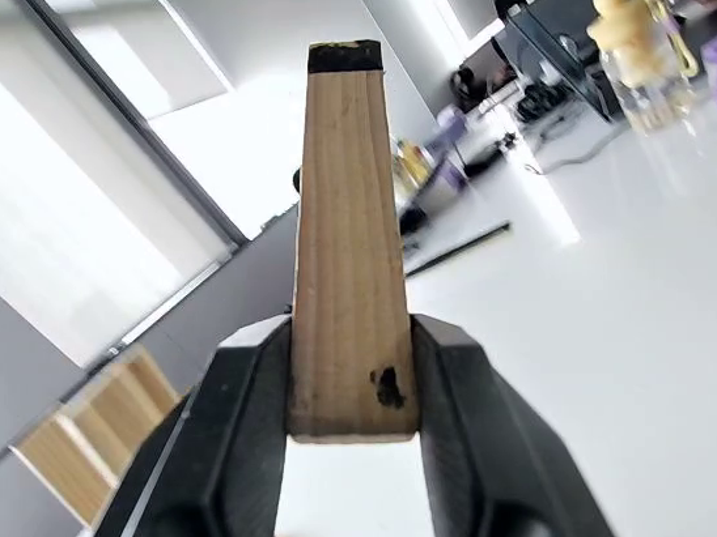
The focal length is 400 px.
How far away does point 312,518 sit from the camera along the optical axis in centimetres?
35.7

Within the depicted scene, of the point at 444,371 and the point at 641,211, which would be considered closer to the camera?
the point at 444,371

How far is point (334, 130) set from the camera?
0.135m

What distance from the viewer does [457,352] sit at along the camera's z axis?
0.246ft

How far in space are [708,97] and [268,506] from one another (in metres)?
0.703

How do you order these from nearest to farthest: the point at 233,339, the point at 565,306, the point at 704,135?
the point at 233,339, the point at 565,306, the point at 704,135

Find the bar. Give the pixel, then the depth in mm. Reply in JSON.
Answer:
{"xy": [351, 226], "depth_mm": 116}

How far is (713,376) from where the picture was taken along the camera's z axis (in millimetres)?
229

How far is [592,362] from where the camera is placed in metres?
0.296

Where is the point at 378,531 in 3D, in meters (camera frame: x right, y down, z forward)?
(0.016, 0.205, 0.295)

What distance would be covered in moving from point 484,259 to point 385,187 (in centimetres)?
48.5

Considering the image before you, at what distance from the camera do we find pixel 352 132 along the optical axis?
0.135 meters

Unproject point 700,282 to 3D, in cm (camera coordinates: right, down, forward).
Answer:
(25.5, 1.1, 29.3)

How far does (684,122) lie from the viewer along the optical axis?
511 millimetres

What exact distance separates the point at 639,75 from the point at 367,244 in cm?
60.0

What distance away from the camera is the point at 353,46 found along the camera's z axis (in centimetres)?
15.6

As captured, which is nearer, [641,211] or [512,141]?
[641,211]

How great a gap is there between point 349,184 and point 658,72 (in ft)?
1.952
